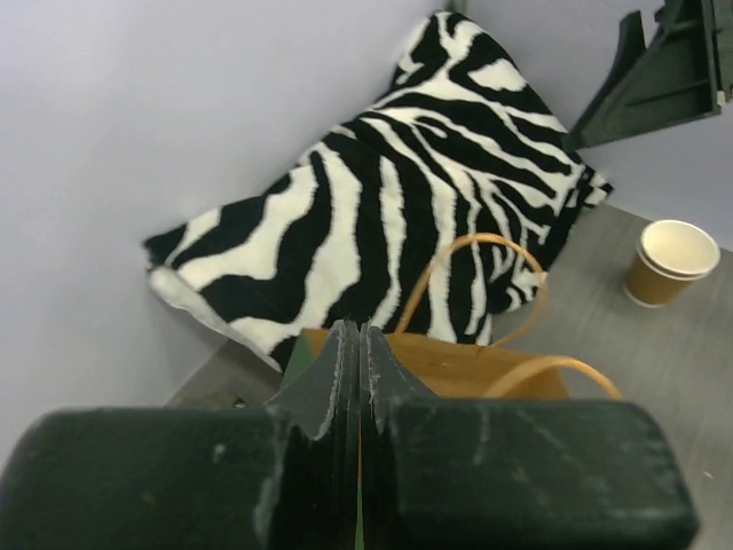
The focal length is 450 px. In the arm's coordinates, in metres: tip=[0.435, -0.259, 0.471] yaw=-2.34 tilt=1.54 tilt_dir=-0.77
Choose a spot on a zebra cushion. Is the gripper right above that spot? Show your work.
Zebra cushion: at (378, 195)
Where the gripper would land: (408, 539)
Gap right in the picture ≈ -0.004 m
Gap up in the picture ≈ 0.306 m
Picture right, in the arm's axes = (cos(yaw), sin(yaw)) = (cos(-2.34), sin(-2.34)) = (-0.696, -0.718)
Picture up, in the arm's axes = (-sin(yaw), cos(yaw)) = (0.718, -0.696)
Move = gap right × picture right + gap up × picture up = -0.004 × (-0.696, -0.718) + 0.306 × (0.718, -0.696) = (0.222, -0.210) m
Goal = tip + move = (0.435, -0.259) + (0.222, -0.210) = (0.657, -0.469) m
Distance to move = √(0.222² + (-0.210)²) = 0.306 m
Lined up (within 0.02 m)? 0.306 ≥ 0.02, so no
